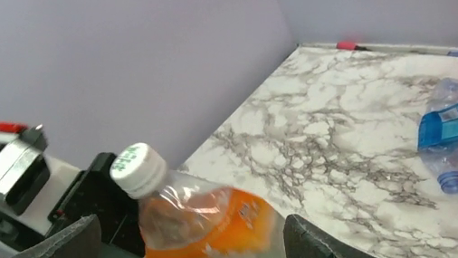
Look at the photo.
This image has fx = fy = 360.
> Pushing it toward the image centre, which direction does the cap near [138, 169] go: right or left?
right
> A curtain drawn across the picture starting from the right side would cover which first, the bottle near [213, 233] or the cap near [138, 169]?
the bottle
